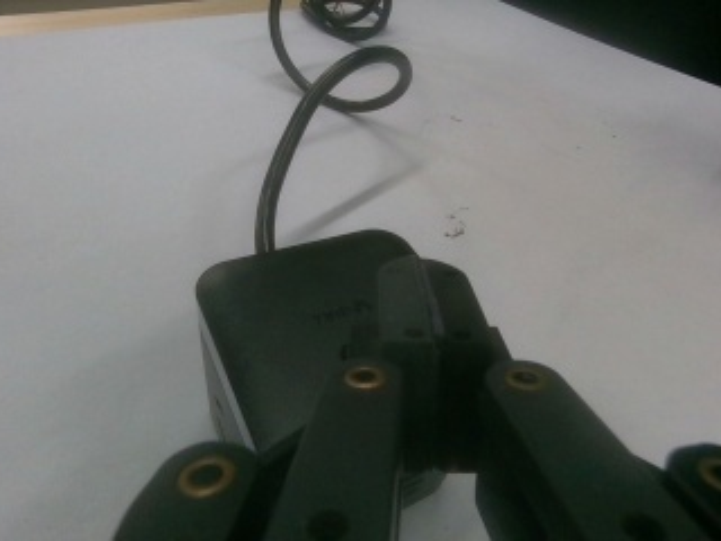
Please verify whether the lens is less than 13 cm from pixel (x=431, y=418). Yep
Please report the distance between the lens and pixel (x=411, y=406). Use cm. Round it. 8
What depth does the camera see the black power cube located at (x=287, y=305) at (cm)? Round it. 11
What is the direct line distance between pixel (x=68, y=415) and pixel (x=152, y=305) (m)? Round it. 0.05
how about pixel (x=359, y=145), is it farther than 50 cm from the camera Nope
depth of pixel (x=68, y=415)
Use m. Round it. 0.14
